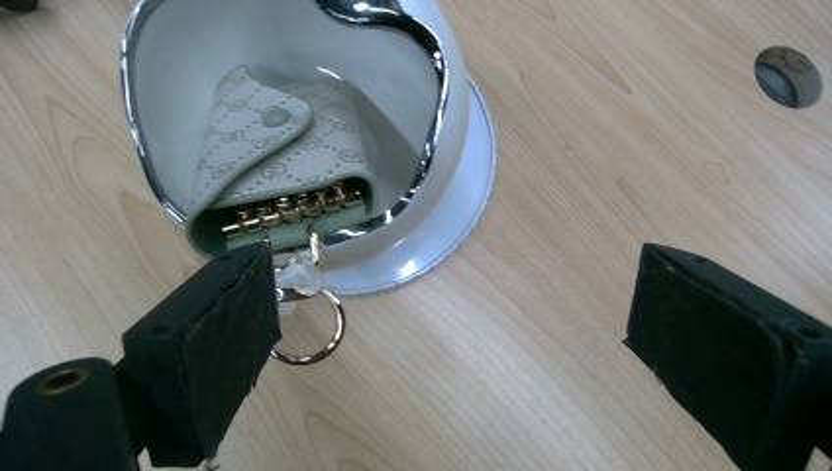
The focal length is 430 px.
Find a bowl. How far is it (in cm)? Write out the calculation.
Position in the image: (293, 40)
Edge pixels: (136, 147), (493, 147)
Size in pixels = 493 - 136 = 357 px
True size: about 17.4 cm
Depth = focal length * true size / size in pixels = 430 * 17.4 / 357 = 21.0 cm
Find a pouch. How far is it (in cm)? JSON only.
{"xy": [285, 148], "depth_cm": 15.6}
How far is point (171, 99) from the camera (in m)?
0.183
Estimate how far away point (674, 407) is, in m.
0.230
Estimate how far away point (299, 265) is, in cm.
13.7
